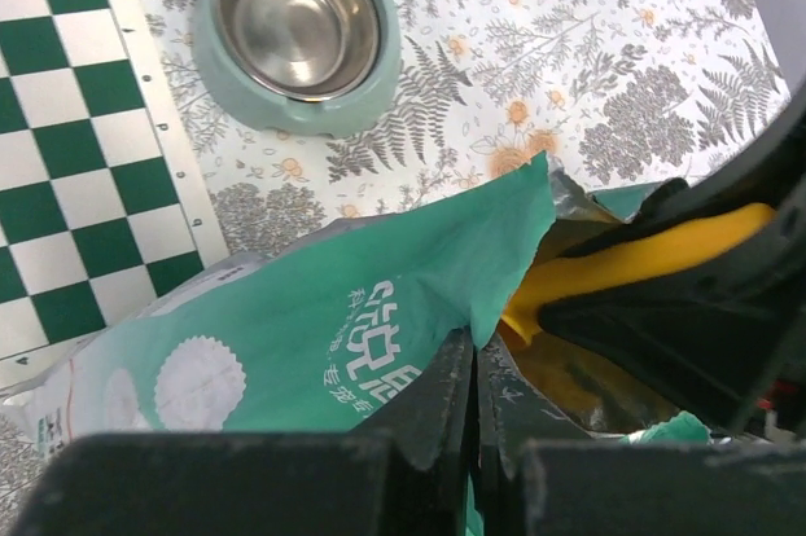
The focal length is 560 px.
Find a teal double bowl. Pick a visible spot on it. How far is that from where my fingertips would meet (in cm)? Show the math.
Where the fingertips would meet: pixel (473, 339), depth: about 14.9 cm
Teal double bowl: pixel (294, 23), depth: about 43.1 cm
Forward = object depth - fingertip depth = 43.1 - 14.9 = 28.2 cm
Right of the fingertips: about -14.4 cm
Down from the fingertips: about -20.9 cm
Straight-line distance = sqrt(forward^2 + right^2 + down^2) = sqrt(28.2^2 + (-14.4)^2 + (-20.9)^2) = 37.9 cm
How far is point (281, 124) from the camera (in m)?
0.42
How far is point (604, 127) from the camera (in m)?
0.56
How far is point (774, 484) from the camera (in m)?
0.03
